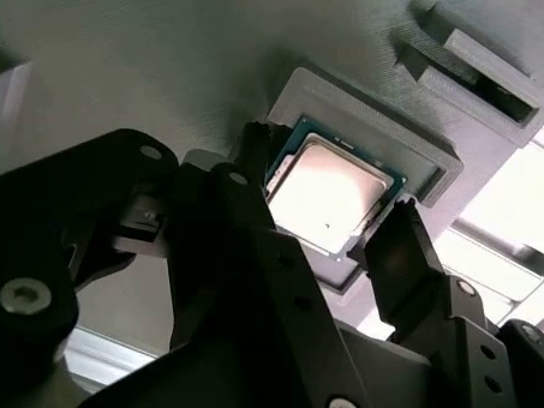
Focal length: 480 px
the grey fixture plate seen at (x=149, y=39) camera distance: 137 mm
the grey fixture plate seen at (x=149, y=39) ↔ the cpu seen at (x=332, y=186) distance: 68 mm
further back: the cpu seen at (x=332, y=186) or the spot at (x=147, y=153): the cpu seen at (x=332, y=186)
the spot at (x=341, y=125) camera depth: 137 mm
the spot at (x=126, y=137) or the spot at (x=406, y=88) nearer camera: the spot at (x=126, y=137)
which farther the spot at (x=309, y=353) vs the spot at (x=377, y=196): the spot at (x=377, y=196)
